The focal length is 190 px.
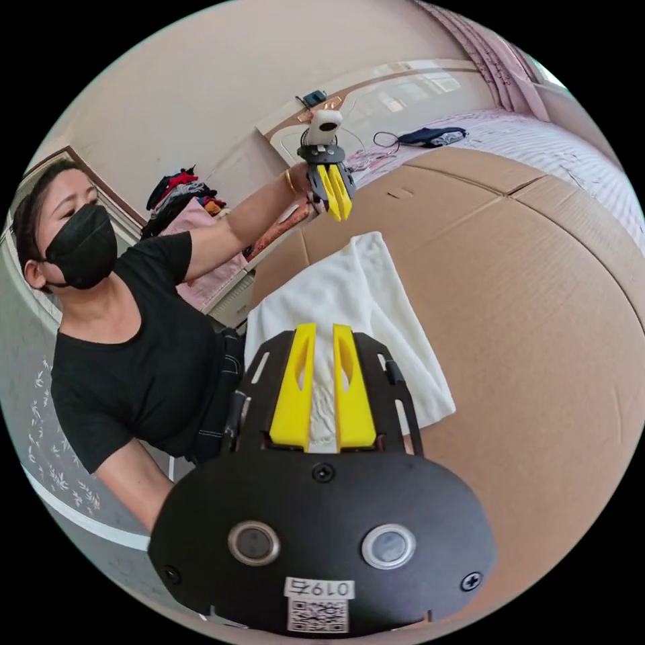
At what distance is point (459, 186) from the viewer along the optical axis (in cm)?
43.7

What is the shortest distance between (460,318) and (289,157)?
6.030 ft

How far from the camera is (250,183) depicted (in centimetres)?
150.3

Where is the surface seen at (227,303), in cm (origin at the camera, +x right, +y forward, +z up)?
(-93.4, 167.7, 21.6)

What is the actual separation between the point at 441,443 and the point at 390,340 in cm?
18.1

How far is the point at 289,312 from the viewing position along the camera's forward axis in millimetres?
454

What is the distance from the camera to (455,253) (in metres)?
0.345

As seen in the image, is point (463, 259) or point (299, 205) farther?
point (299, 205)

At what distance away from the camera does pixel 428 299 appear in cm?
33.9

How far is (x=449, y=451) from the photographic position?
19.6 cm

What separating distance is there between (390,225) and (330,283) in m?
0.315

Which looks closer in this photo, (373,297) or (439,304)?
(439,304)

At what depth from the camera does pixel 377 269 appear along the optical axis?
1.369 feet

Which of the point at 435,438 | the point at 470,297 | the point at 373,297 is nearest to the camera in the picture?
the point at 435,438

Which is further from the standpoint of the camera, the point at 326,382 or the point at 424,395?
the point at 326,382

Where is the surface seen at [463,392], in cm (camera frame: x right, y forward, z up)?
(20.8, 22.6, -9.8)

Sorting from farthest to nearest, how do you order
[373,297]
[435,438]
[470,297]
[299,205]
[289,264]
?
[299,205] → [289,264] → [373,297] → [470,297] → [435,438]

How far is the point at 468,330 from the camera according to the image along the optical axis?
0.865ft

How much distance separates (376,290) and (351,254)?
0.456 ft

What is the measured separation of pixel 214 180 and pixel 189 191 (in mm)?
428

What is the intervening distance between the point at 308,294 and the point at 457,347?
0.330m

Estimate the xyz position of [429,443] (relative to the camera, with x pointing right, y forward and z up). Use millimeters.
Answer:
(153, 219, -170)

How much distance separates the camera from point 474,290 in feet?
0.936
